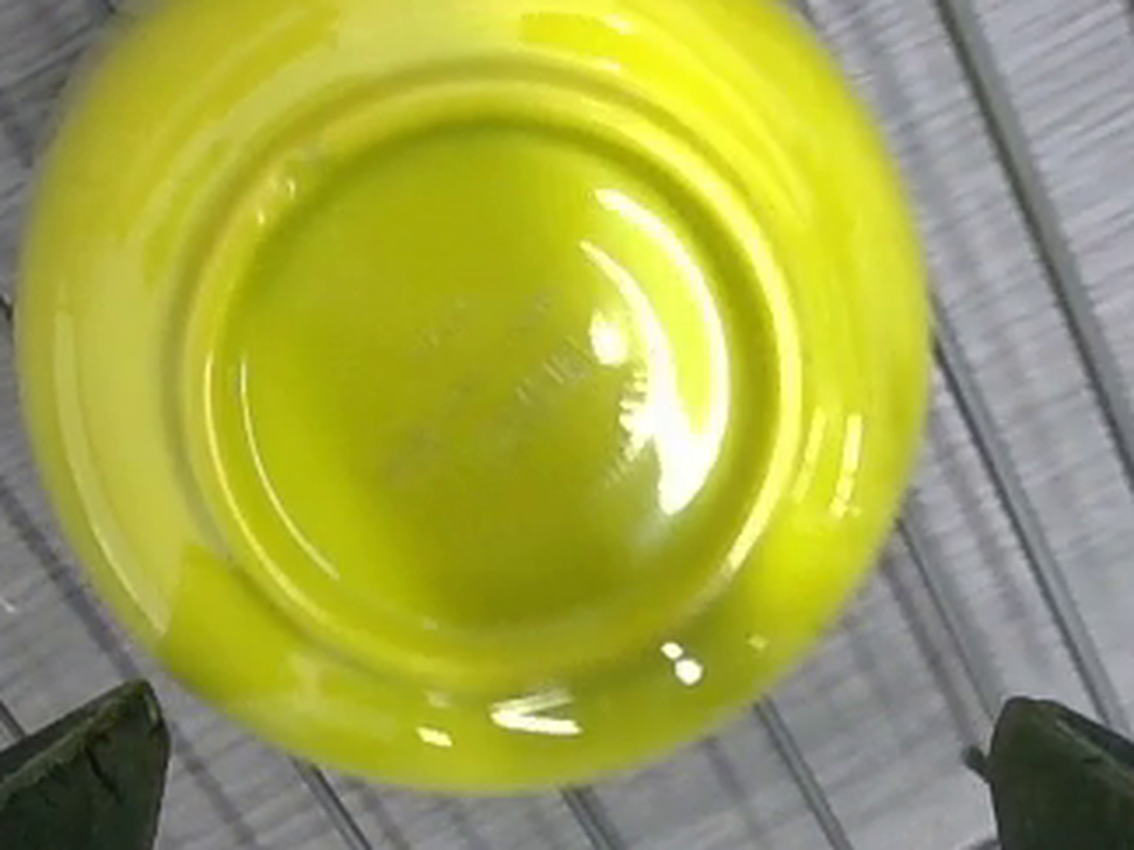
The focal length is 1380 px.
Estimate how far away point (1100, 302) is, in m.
0.214
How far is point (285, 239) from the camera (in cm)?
12.1
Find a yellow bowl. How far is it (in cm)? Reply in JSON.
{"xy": [474, 334], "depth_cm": 12.5}
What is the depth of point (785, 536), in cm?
13.7
